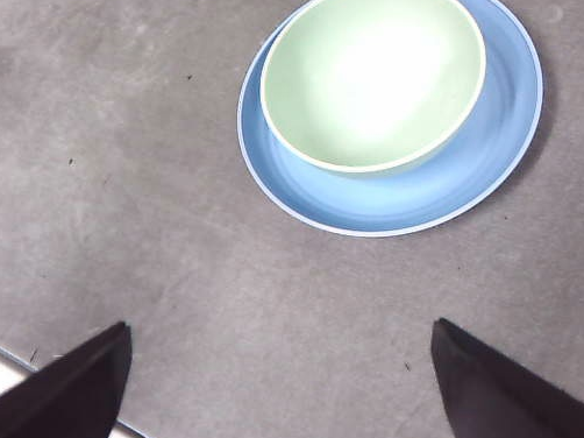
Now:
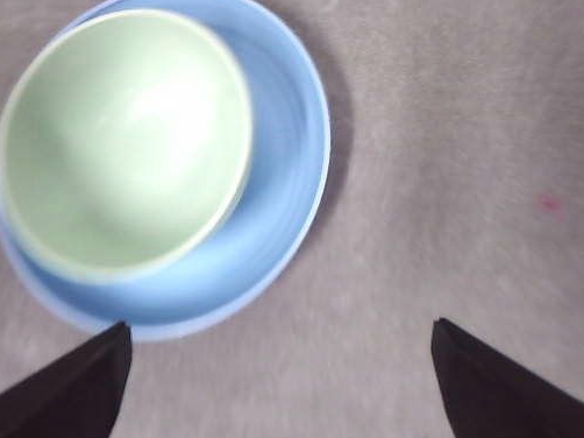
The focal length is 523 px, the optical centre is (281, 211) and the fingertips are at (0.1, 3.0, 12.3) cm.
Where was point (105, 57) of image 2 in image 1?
[352, 17]
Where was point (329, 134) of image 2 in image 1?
[538, 116]
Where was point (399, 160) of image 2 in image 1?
out of view
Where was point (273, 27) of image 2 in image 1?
[505, 20]
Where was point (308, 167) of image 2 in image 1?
[507, 141]
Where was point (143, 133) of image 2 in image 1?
[362, 86]
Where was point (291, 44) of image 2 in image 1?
[518, 36]
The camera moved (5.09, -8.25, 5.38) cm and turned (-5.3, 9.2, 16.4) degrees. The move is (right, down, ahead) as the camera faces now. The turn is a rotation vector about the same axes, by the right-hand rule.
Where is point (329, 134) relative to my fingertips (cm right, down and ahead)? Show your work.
Same point in image 1: (538, 116)
Lens distortion: small
Corrected for the turn = (538, 116) rotated by (5.3, -9.2, -16.4) degrees = (405, 17)
Disparity in y = 17 - 134 = -117 px
Pixels from centre = 17 - 211 = -194 px
Depth = (focal length * move down - pixels from centre * move ahead) / disparity = (523 * (-8.25) - (-194) * 5.38) / (-117) = (-4314.75 - (-1043.72)) / (-117) = -3271.03 / (-117) = 28.0 cm
Right of the camera = (x - centre x) * depth / focal length = (329 - 281) * 28.0 / 523 = 2.6 cm
Down from the camera = (y - centre y) * depth / focal length = (134 - 211) * 28.0 / 523 = -4.1 cm
From the fingertips = (right, down, depth) - fingertips = (2.6, -4.1, 28.0) - (0.1, 3.0, 12.3) = (2.5, -7.1, 15.7) cm
Would closing now pinch that exact spot? no
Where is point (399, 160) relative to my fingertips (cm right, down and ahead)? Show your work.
Same point in image 1: out of view, so can't triangulate
Depth ≈ 29.0 cm
Right of the camera = (x - centre x) * depth / focal length = (399 - 281) * 29.0 / 523 = 6.5 cm
Down from the camera = (y - centre y) * depth / focal length = (160 - 211) * 29.0 / 523 = -2.8 cm
From the fingertips = (right, down, depth) - fingertips = (6.5, -2.8, 29.0) - (0.1, 3.0, 12.3) = (6.4, -5.8, 16.7) cm
Would closing now pinch that exact spot? no
